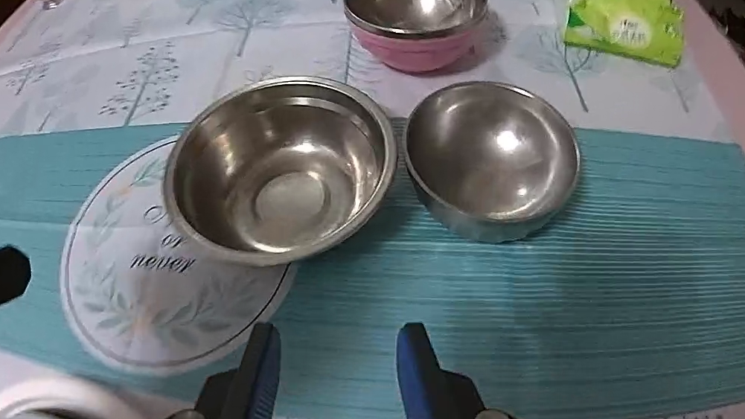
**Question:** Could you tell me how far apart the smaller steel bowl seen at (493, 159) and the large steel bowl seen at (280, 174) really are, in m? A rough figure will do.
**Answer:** Around 0.15 metres, point to point.

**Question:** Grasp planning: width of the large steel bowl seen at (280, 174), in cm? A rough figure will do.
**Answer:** The large steel bowl seen at (280, 174): about 15 centimetres.

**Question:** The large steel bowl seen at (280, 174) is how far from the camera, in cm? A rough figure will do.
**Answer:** Approximately 34 centimetres.

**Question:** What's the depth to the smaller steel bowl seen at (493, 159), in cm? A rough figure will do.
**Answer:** Close to 28 centimetres.

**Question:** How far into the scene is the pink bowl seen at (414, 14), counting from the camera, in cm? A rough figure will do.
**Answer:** Approximately 37 centimetres.

